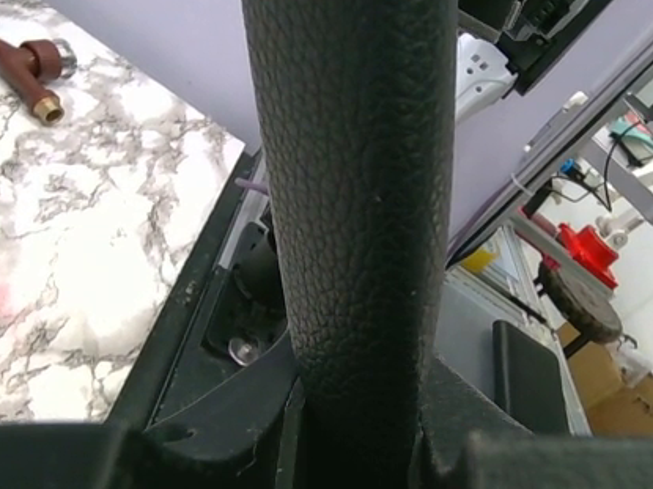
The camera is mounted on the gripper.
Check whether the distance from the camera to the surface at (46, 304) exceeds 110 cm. nope
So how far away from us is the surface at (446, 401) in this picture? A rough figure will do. 9 cm
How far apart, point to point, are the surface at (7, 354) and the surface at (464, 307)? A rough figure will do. 62 cm
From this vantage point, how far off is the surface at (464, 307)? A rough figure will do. 88 cm
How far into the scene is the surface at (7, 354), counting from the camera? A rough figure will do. 41 cm
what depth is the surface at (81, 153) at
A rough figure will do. 59 cm
